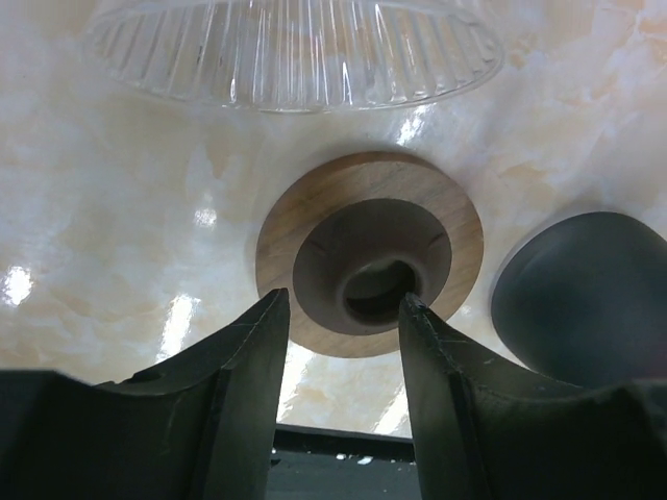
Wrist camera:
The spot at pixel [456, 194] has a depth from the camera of 16.2 centimeters.
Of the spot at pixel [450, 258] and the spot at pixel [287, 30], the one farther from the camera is the spot at pixel [450, 258].
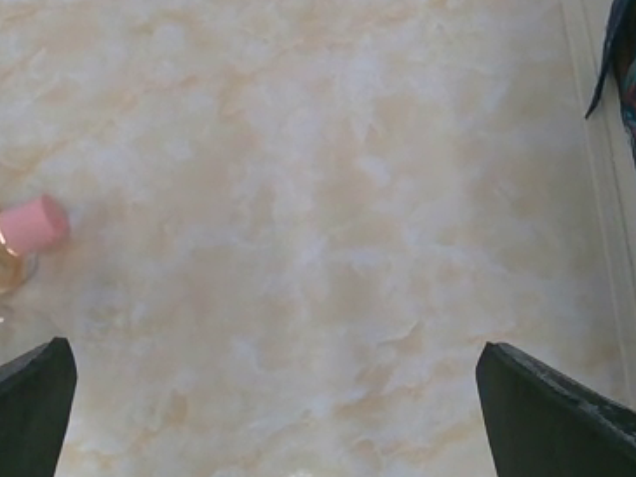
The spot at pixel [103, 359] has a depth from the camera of 41.3 centimeters.
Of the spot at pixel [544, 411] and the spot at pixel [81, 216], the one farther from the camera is the spot at pixel [81, 216].
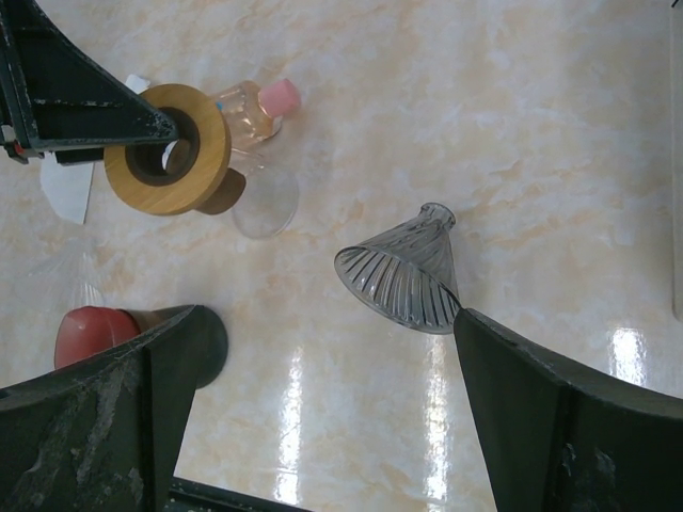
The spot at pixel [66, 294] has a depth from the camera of 55.3 centimeters.
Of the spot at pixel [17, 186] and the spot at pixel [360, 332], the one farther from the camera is the spot at pixel [17, 186].
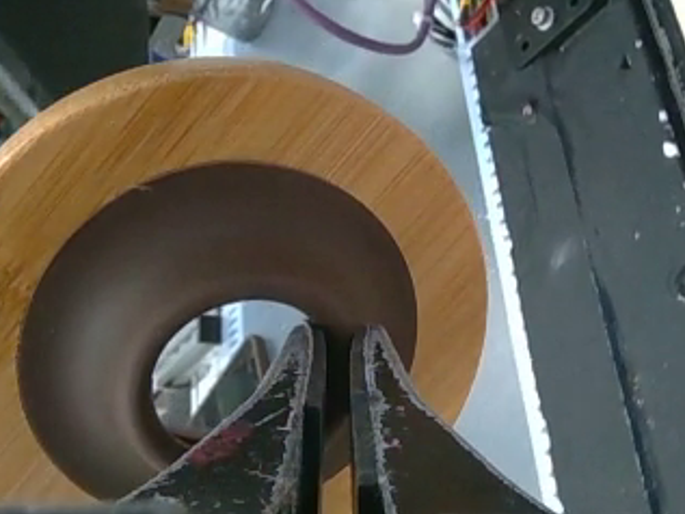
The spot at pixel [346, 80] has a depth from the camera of 68.7 centimeters.
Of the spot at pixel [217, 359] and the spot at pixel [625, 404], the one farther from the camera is the spot at pixel [217, 359].
